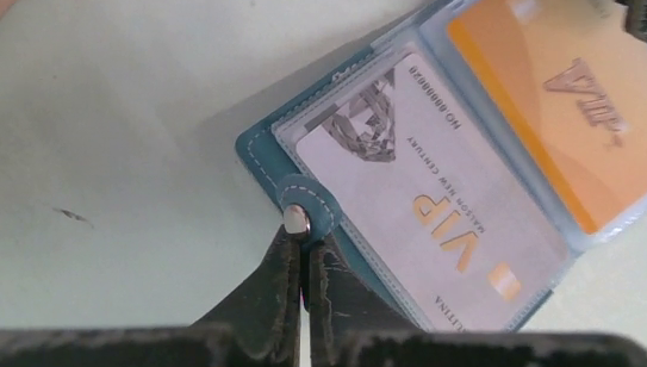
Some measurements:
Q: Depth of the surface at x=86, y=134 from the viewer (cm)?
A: 17 cm
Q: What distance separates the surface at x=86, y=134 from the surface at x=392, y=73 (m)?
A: 0.11 m
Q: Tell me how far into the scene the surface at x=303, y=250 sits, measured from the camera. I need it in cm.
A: 12 cm
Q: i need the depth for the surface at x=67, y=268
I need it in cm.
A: 18 cm
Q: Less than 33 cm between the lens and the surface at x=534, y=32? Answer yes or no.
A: yes
